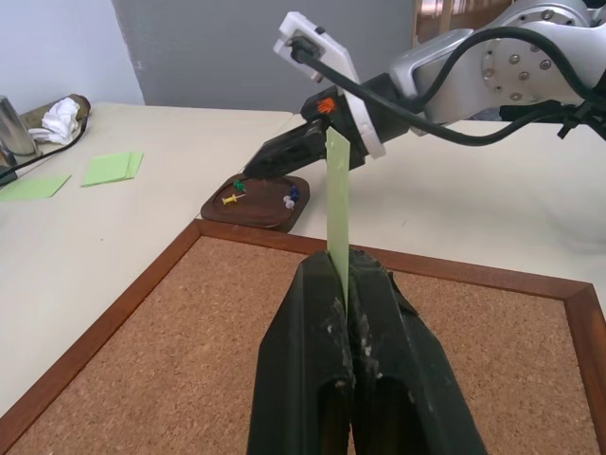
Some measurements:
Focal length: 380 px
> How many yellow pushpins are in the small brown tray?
There is one yellow pushpin in the tray.
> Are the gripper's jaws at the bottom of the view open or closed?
Closed on a green paper
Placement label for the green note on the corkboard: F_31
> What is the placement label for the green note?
The placement label for the green note is F_31.
> How far is it from the point at [263, 342] over to the note at [337, 204], in inches?
1.4 in
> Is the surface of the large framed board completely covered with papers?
No, the cork surface has no papers covering it.
